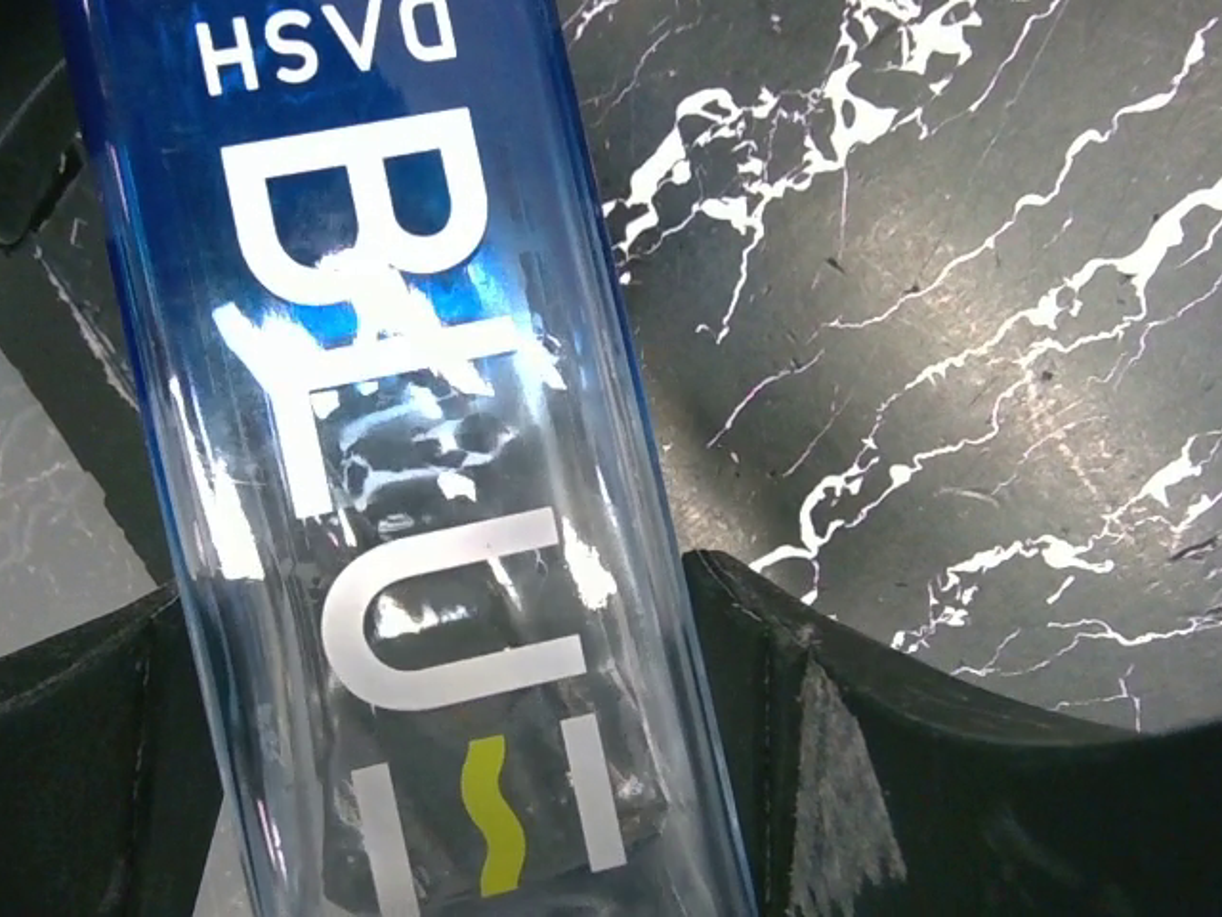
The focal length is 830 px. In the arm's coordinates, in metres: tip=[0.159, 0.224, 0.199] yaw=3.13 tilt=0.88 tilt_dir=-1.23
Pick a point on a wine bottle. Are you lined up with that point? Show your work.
Wine bottle: at (398, 480)
Going straight down, the gripper lands at: (475, 565)
Offset right in the image ≈ 0.012 m (as if seen from straight overhead; perspective puts the point's pixel left of the landing spot)
Offset up in the image ≈ 0.019 m
Image right, in the arm's axes = (cos(yaw), sin(yaw)) = (cos(3.13), sin(3.13)) = (-1.000, 0.012)
Image up, in the arm's axes = (-sin(yaw), cos(yaw)) = (-0.012, -1.000)
Move = offset right · image right + offset up · image up = 0.012 · (-1.000, 0.012) + 0.019 · (-0.012, -1.000) = (-0.012, -0.019) m
Goal = tip + move = (0.159, 0.224) + (-0.012, -0.019) = (0.147, 0.205) m
Distance to move = √((-0.012)² + (-0.019)²) = 0.022 m
Lined up (within 0.02 m)? 0.022 ≥ 0.02, so no
